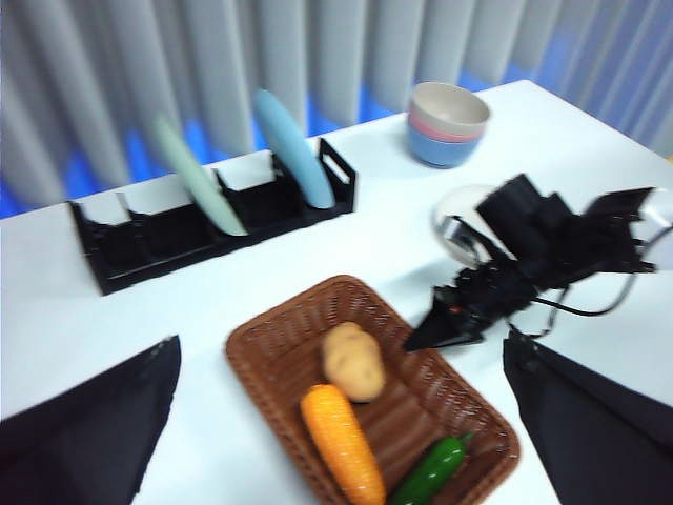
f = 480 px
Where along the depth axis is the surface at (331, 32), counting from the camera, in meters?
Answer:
~0.850 meters
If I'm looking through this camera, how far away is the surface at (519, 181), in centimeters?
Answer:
~47.4 centimeters
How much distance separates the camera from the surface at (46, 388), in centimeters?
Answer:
~55.5 centimeters
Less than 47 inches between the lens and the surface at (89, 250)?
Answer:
yep
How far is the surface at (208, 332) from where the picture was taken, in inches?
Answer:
~24.6 inches
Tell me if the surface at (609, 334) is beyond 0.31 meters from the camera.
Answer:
yep
